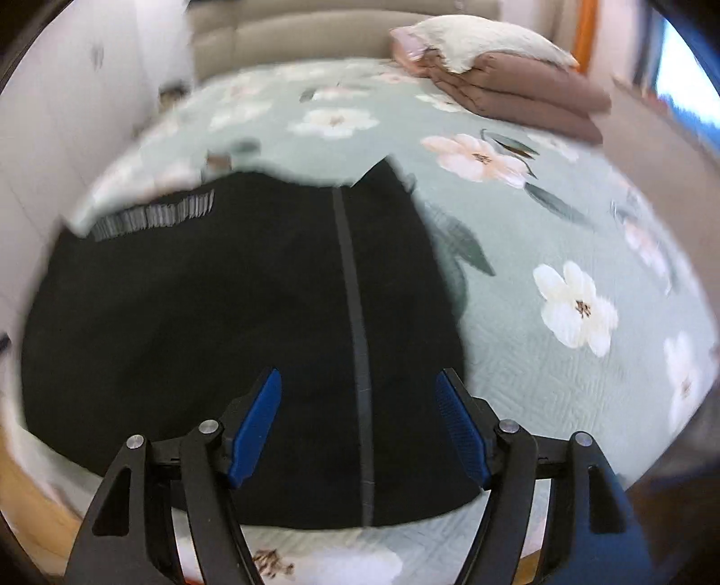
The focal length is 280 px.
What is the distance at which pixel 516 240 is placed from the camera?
1.072 ft

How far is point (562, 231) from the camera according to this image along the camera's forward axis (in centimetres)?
34.6

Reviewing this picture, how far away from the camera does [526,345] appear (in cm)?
24.5

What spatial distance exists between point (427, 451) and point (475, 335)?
12.4 cm

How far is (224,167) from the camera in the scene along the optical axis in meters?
0.432

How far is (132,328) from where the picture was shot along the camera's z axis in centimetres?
20.6

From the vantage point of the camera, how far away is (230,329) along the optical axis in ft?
0.727

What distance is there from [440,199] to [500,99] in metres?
0.545

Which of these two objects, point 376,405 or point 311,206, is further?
point 311,206

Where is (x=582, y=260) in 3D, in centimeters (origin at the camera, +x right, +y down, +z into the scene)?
(33.8, -5.8, 31.5)

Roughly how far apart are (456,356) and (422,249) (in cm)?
11.5

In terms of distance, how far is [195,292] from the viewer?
0.233m

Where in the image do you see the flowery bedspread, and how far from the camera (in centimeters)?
(562, 382), 22.0 centimeters

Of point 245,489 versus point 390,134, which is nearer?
point 245,489

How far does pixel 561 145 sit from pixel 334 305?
900 millimetres

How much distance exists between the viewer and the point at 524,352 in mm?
241

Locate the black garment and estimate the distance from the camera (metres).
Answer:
[225, 314], 0.228 metres

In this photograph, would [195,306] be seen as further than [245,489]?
Yes

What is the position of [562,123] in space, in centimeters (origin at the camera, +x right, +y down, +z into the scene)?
(67.2, -58.1, 58.2)
